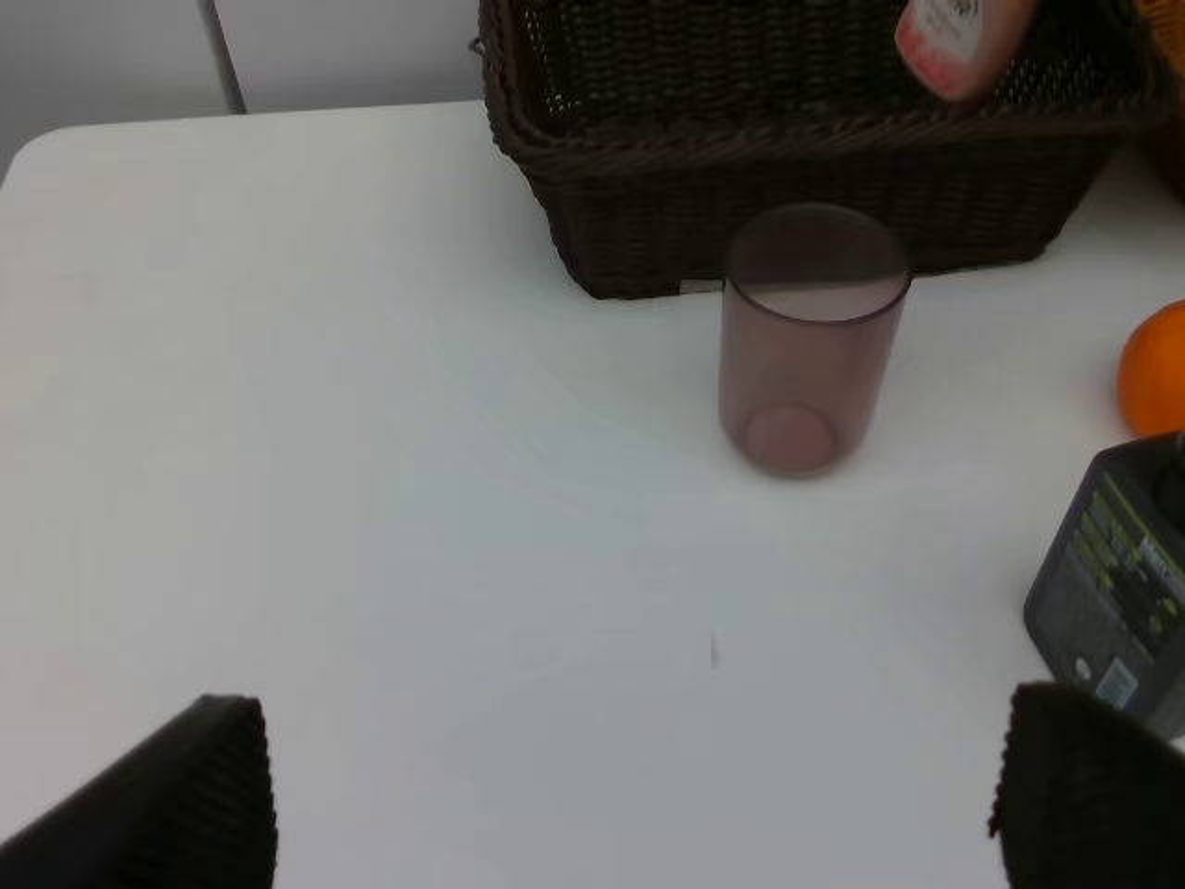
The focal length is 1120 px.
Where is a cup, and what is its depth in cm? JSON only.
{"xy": [811, 334], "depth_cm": 40.4}
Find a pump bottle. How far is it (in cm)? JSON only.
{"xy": [1121, 595], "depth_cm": 36.2}
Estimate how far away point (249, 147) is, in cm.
65.2
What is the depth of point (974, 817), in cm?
38.4
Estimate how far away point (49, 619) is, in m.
0.446
